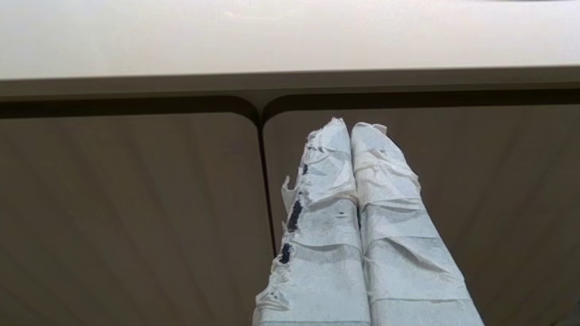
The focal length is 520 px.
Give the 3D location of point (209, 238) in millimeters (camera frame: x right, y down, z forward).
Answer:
(-78, 75, 510)

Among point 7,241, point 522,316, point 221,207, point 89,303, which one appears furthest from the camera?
point 522,316

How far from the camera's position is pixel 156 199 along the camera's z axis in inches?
17.71

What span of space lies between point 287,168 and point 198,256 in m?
0.188

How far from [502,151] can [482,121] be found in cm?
4.5

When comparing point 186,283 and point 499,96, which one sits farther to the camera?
point 186,283

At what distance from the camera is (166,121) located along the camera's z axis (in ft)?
1.190

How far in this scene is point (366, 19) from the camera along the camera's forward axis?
355 millimetres

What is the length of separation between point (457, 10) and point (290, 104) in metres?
0.135

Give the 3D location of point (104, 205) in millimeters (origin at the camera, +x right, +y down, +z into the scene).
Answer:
(-163, 38, 457)

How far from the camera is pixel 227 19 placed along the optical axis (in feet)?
1.177

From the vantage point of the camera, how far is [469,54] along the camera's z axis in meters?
0.332

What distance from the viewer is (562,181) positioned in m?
0.436

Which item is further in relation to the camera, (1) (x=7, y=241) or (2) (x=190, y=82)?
(1) (x=7, y=241)

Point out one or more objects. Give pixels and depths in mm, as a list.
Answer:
- closed doors (38, 237): 509 mm

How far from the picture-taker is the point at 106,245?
0.522 meters

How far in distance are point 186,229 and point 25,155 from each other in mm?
157

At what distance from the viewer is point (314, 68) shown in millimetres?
329
